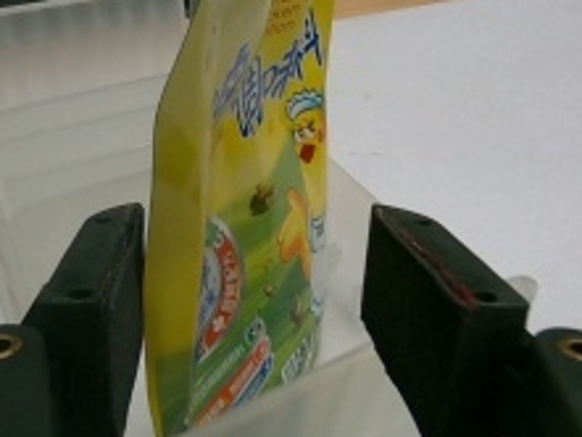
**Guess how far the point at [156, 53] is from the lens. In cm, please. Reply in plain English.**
Measured from the camera, the point at [156, 53] is 29.9 cm away.

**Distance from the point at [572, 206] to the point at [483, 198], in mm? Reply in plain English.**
The point at [572, 206] lies at a distance from the point at [483, 198] of about 47 mm.

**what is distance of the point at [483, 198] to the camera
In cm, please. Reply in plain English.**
The point at [483, 198] is at a depth of 33.1 cm.

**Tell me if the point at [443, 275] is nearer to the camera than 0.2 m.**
Yes.

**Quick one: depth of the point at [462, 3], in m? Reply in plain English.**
From the lens, the point at [462, 3] is about 0.559 m away.

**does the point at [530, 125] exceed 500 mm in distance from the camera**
No.

